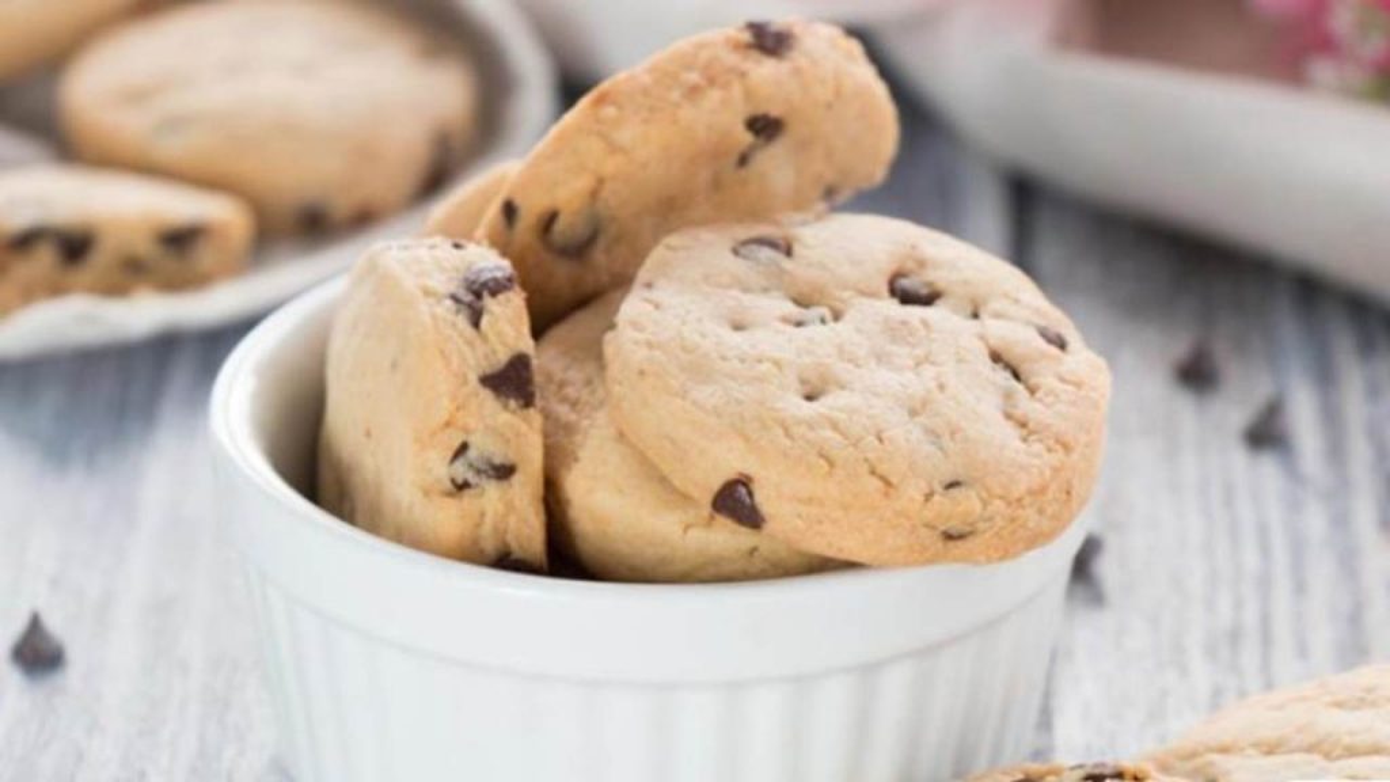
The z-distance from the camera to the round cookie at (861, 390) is 36cm.
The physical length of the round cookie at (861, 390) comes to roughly 5cm.
